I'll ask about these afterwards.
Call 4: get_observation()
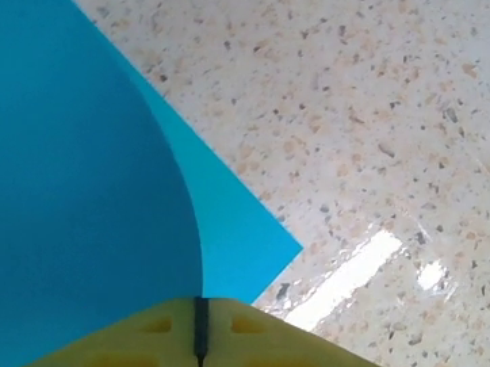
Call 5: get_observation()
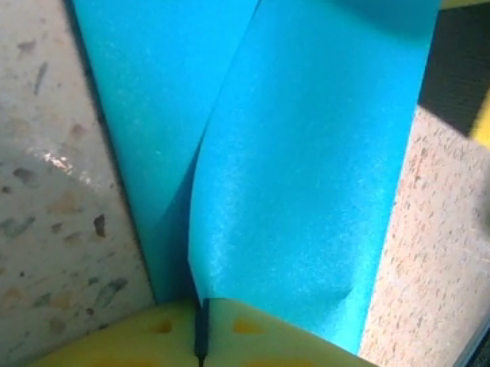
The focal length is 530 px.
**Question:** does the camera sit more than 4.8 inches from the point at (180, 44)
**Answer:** No

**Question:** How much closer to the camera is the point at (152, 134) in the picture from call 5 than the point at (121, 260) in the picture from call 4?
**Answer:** 3.0 inches

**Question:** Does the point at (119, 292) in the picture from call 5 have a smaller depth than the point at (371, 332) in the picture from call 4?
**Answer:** Yes

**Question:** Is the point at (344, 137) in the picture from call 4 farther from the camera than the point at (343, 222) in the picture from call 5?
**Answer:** Yes

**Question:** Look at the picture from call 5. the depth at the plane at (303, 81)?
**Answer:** Around 3.3 inches

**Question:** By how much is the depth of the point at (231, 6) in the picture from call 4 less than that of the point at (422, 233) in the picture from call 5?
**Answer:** 1.7 inches

